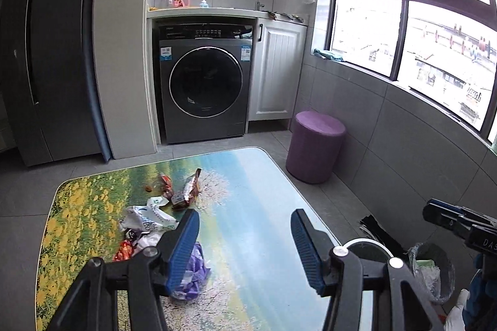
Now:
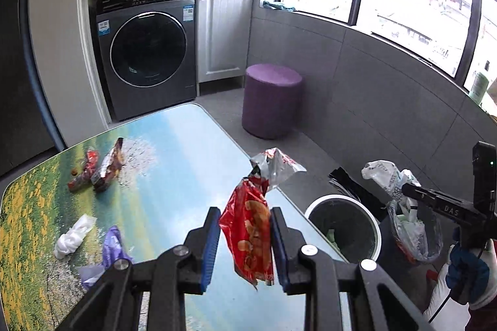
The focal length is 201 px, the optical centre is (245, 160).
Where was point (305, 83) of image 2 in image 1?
[347, 134]
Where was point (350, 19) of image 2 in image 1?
[391, 74]
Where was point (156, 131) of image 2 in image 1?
[227, 168]
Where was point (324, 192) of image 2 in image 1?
[355, 236]
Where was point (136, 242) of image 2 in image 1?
[212, 257]
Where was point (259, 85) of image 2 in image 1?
[306, 132]
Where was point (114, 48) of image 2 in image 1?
[173, 75]
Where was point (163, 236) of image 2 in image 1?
[237, 256]
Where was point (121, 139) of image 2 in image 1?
[199, 170]
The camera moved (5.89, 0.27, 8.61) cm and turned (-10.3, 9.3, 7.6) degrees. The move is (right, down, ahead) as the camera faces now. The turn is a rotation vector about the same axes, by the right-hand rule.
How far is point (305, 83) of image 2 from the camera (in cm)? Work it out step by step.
In image 1: (347, 134)
Lens distortion: too large to triangulate
Estimated depth ≈ 104.1 cm
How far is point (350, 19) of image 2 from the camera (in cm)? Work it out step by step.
In image 1: (391, 74)
Lens distortion: too large to triangulate
Estimated depth ≈ 74.1 cm
